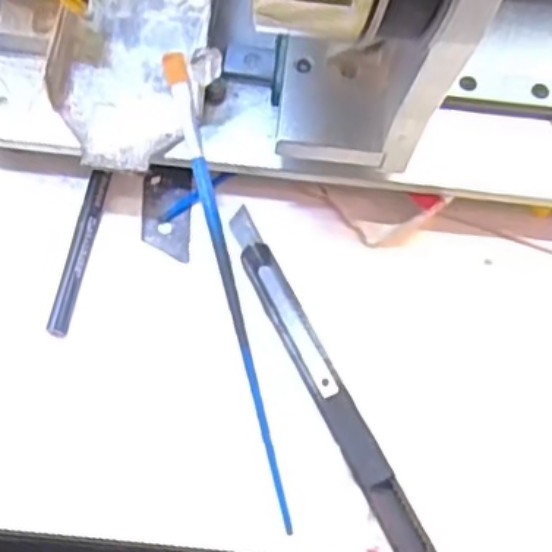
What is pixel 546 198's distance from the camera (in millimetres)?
295

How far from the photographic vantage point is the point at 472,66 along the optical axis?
29.3 centimetres

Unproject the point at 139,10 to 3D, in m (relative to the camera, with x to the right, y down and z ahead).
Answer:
(-0.049, -0.096, 0.295)

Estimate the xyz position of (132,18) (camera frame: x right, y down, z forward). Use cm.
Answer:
(-5.2, -9.3, 29.4)

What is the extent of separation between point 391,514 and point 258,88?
0.496ft

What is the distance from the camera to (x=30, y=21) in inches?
11.07

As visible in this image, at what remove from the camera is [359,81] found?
0.27 meters

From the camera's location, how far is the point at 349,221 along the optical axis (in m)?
0.30

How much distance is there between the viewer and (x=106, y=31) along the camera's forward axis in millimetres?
291

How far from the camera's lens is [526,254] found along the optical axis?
298 mm

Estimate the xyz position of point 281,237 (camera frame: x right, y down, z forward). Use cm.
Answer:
(0.2, -1.4, 29.1)

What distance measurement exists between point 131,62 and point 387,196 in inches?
4.09

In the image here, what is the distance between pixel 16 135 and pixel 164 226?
0.196 ft

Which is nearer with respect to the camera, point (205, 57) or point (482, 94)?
point (205, 57)

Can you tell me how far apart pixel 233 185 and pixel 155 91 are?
0.142 ft

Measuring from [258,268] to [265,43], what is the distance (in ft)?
0.26

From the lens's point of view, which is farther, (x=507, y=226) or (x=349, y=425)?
(x=507, y=226)

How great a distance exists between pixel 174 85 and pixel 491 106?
4.34 inches

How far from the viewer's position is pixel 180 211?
295mm

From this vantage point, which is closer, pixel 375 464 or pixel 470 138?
pixel 375 464

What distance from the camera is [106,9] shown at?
0.964 feet
